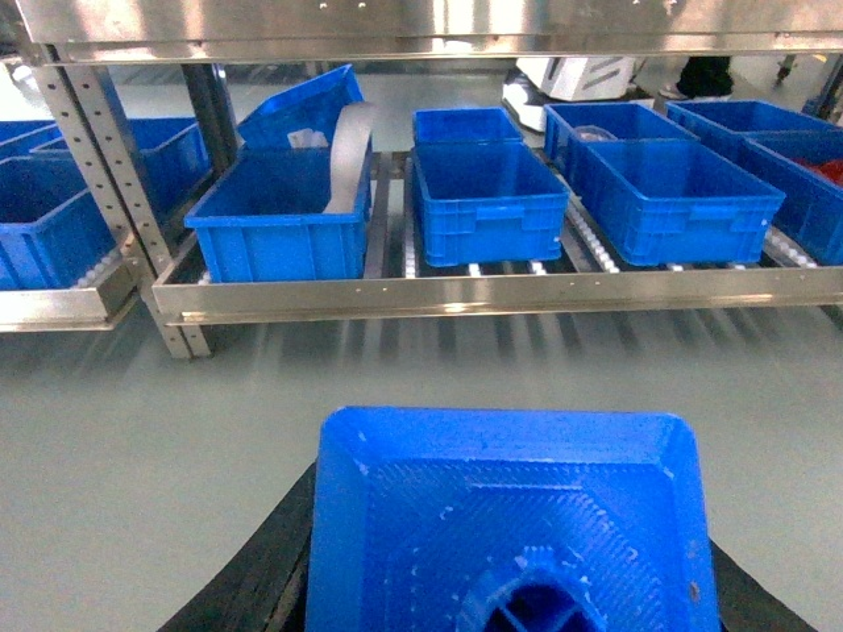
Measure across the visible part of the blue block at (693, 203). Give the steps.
True size ≈ 47.6 cm
Edges: (584, 203), (781, 203)
Size in pixels = 781 − 584 = 197 px
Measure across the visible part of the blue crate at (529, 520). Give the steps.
True size ≈ 4.8 cm
Edges: (314, 520), (705, 520)
Size in pixels = 705 − 314 = 391 px
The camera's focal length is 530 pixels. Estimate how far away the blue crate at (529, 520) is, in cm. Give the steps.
Depth = focal length × true size ÷ size in pixels = 530 × 4.8 ÷ 391 = 6.5 cm
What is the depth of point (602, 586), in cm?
6.0
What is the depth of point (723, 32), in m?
0.842
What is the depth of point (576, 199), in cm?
162.2
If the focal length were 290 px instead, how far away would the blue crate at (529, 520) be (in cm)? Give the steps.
Depth = focal length × true size ÷ size in pixels = 290 × 4.8 ÷ 391 = 3.6 cm
